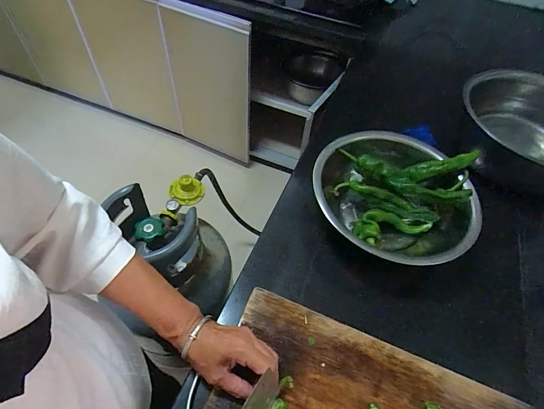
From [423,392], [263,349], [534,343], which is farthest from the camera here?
[534,343]

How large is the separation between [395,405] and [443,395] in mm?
64

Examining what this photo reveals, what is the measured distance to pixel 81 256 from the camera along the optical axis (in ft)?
1.086

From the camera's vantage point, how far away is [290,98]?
4.426ft

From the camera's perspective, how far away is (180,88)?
1507 millimetres

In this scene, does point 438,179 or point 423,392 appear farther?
point 438,179

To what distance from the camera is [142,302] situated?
35.0 centimetres

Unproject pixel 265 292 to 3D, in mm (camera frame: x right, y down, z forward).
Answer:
(-9, 125, 449)

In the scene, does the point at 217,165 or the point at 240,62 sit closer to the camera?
the point at 240,62

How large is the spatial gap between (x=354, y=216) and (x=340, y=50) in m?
0.861

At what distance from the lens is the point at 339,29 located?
3.597 feet

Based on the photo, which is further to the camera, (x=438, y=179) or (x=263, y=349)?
(x=438, y=179)

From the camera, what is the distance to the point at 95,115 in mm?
1753

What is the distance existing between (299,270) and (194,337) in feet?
0.635

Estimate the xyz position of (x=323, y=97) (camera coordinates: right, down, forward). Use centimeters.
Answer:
(13.6, -28.2, 83.6)

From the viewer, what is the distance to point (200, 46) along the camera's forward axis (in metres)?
1.252

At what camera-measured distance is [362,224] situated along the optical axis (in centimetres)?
52.6

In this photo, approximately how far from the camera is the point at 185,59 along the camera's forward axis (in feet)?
4.447

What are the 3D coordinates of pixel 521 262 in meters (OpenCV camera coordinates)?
(0.420, 0.098, 0.532)

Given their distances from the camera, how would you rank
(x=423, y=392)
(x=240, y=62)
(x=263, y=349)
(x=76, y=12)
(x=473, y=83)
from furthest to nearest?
(x=76, y=12) → (x=240, y=62) → (x=473, y=83) → (x=423, y=392) → (x=263, y=349)

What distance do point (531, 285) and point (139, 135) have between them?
5.642 feet

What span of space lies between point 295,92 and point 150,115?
0.820 meters

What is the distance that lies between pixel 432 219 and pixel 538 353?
0.239 m
